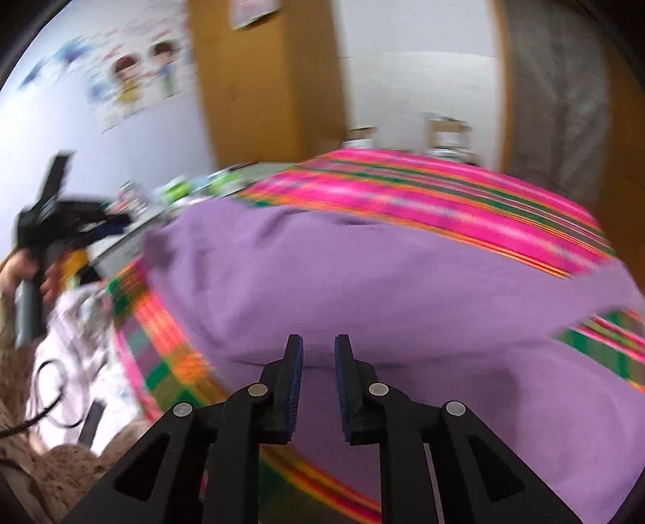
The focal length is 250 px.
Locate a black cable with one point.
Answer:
[50, 407]

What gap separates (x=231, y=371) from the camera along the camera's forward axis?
0.177 meters

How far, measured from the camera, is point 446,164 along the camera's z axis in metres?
0.533

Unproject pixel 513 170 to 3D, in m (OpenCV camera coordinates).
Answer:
(1.286, -0.709, 1.178)

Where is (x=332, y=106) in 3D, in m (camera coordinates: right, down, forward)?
(0.069, -1.003, 1.221)

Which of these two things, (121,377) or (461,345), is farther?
(121,377)

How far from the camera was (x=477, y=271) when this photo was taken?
19.7cm

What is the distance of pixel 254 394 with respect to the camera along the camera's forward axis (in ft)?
0.237

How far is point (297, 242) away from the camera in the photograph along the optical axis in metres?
0.234

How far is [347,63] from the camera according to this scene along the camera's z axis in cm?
114.2

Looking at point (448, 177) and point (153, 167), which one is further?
point (153, 167)

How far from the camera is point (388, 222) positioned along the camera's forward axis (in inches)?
12.80

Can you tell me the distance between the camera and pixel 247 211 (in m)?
0.331

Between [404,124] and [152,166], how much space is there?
158.8 cm

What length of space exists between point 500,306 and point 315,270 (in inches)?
6.48

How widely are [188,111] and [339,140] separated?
1064 millimetres

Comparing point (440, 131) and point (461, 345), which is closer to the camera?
point (461, 345)

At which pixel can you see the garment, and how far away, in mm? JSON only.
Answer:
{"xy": [363, 274], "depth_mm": 205}

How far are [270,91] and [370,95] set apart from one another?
2.128 ft
